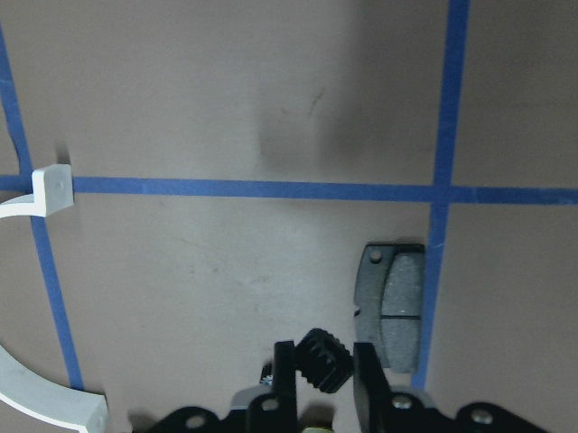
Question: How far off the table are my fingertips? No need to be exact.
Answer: 10 centimeters

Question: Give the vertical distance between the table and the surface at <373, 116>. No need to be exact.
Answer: 0 centimeters

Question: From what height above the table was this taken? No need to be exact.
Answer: 23 centimeters

